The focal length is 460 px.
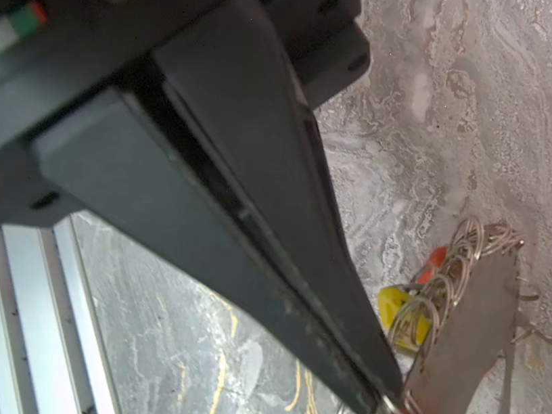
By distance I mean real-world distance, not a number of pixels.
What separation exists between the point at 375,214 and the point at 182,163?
19.1 centimetres

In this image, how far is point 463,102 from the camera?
0.267 m

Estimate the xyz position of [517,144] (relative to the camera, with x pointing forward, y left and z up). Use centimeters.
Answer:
(24.8, -14.4, 3.6)

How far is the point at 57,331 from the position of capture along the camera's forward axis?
0.304m

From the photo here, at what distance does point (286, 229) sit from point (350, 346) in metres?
0.027

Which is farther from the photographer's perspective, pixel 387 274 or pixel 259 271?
pixel 387 274

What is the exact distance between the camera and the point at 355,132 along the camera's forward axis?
0.932 feet

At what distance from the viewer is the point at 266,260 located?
0.093m

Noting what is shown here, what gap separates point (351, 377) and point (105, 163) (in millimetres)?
60

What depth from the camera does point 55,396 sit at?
292mm

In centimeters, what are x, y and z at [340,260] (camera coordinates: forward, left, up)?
(9.1, -1.3, -1.0)

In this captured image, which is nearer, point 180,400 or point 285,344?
point 285,344

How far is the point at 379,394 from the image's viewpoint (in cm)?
10.0

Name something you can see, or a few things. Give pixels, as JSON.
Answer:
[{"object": "yellow key", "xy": [395, 304]}, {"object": "grey-brown band", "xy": [475, 320]}]

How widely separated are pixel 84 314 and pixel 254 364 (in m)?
0.106

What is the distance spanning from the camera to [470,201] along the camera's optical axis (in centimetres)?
24.7

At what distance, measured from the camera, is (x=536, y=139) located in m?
0.246

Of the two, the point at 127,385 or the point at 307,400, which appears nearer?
the point at 307,400
